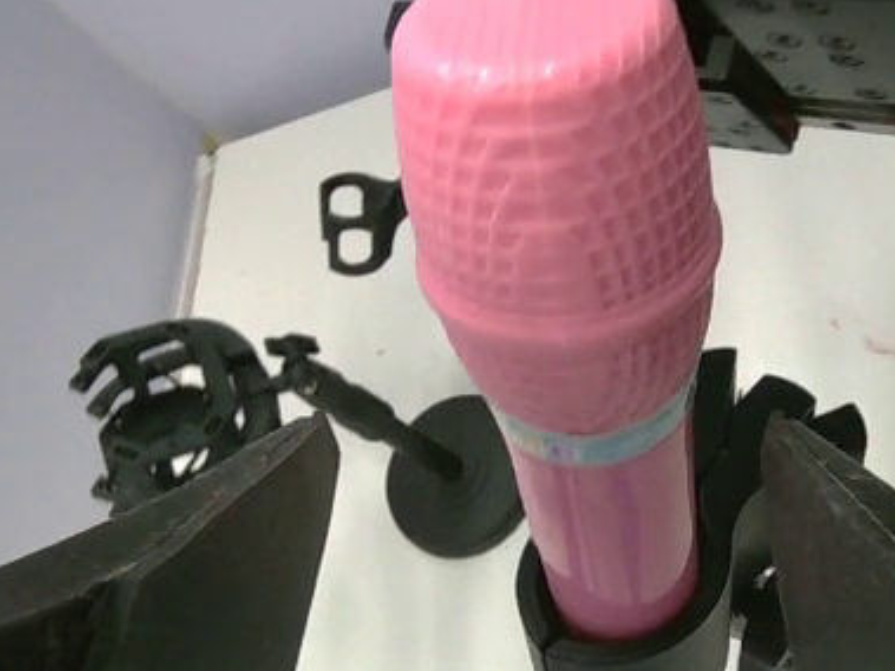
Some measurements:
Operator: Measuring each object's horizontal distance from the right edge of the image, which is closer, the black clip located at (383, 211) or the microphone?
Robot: the microphone
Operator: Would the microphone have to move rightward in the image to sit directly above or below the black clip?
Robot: no
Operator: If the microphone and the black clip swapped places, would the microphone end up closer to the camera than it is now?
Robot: no
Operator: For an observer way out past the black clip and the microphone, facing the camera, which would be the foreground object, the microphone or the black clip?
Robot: the black clip
